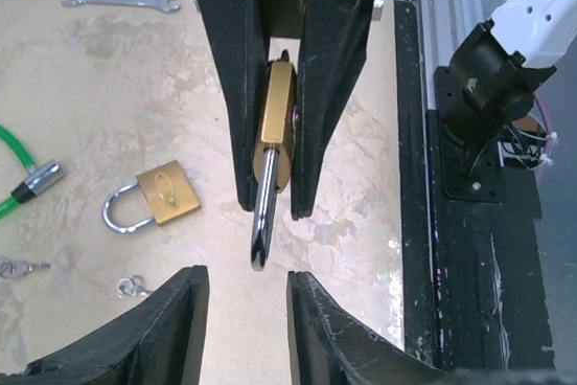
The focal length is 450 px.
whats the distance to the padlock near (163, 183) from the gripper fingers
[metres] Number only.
0.373
